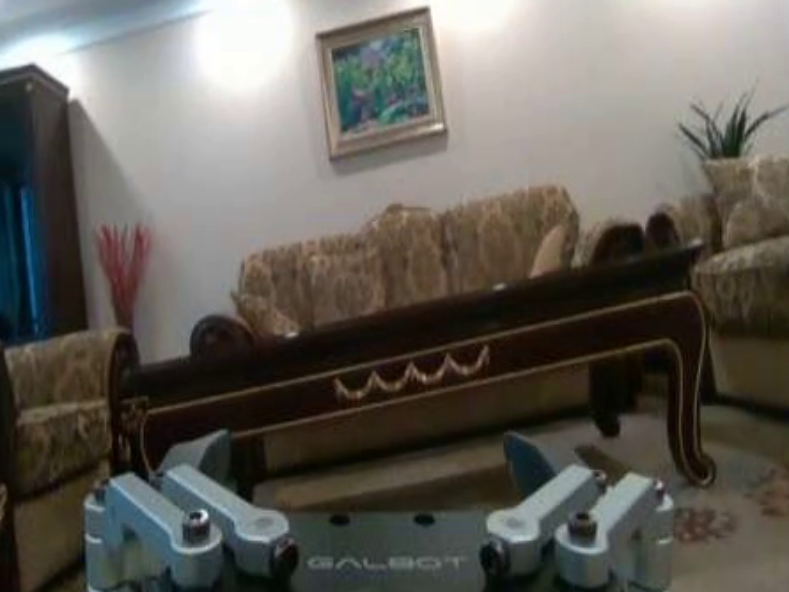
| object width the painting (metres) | 0.7 |
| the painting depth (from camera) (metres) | 3.8 |
